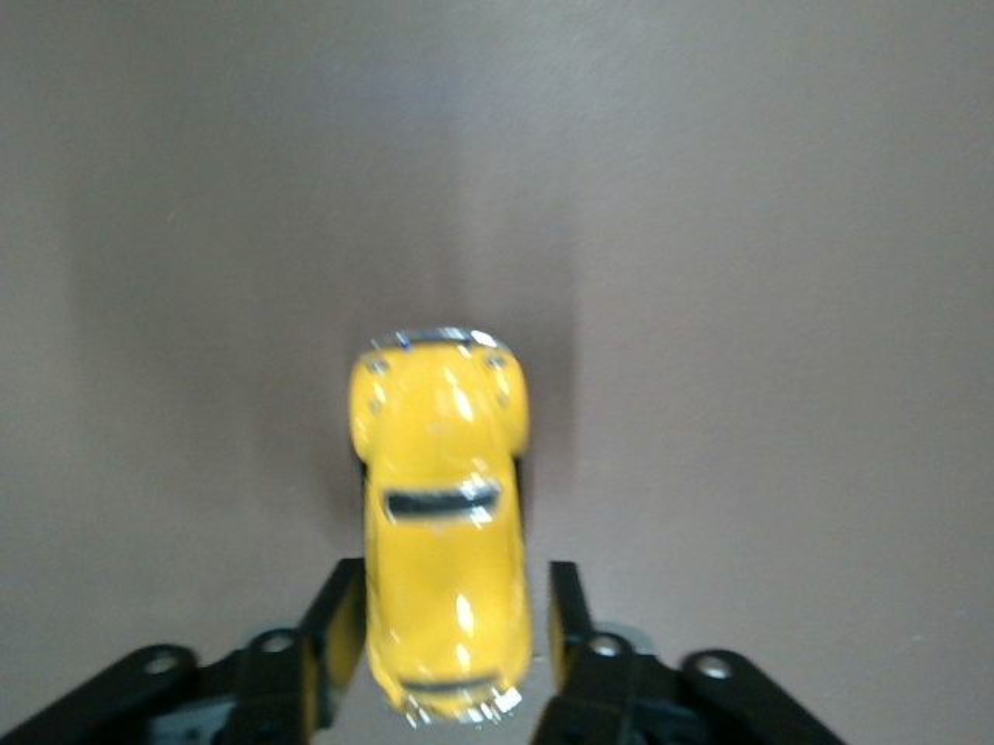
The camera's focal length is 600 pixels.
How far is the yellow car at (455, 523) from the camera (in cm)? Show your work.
Actual size ≈ 3.7 cm
Edges: (365, 525), (520, 523)
Size in the image = √((520 − 365)² + (525 − 523)²) = 155 px
Depth = focal length × actual size ÷ size in the image = 600 × 3.7 ÷ 155 = 14.3 cm
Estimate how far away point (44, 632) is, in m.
0.169
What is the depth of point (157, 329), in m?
0.164
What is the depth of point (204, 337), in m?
0.165
